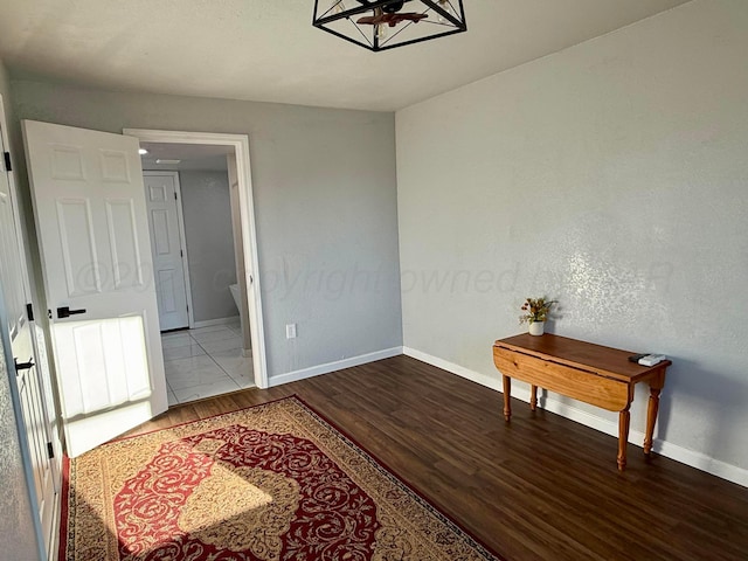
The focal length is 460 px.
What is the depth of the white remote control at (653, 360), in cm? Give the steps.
Opposite edges: (638, 364), (666, 356)
Actual size parallel to the image plane ≈ 15.5 cm
Apparent size = √((666 − 638)² + (364 − 356)²) = 29 px
Depth = focal length × actual size / apparent size = 460 × 15.5 / 29 = 245.9 cm
